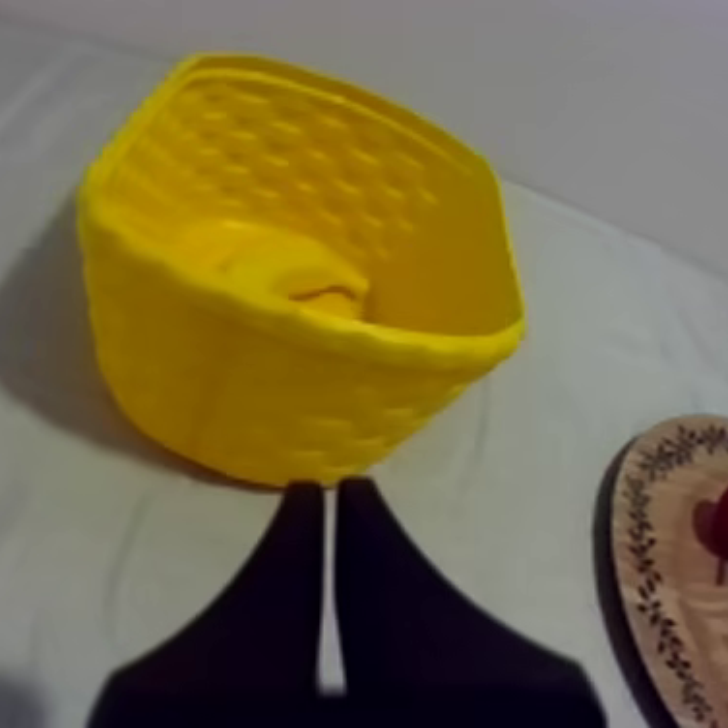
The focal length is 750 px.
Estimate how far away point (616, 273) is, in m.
0.652
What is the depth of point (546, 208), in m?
0.708
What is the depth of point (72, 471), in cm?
32.7
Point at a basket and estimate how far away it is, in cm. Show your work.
Position in the image: (281, 390)
Edge pixels: (82, 188), (489, 369)
Size in pixels = sqrt((489 - 82)^2 + (369 - 188)^2) = 445 px
True size ≈ 17.4 cm
Depth = focal length * true size / size in pixels = 750 * 17.4 / 445 = 29.3 cm
